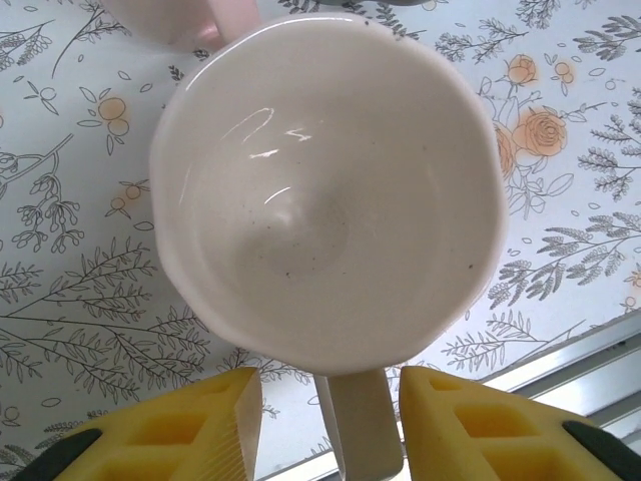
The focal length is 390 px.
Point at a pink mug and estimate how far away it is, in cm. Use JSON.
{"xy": [181, 24], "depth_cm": 19.9}
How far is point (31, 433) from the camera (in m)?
0.175
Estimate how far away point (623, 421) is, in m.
0.212
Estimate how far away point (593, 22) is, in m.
0.233
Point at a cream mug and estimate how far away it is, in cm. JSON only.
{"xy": [322, 100], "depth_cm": 11.0}
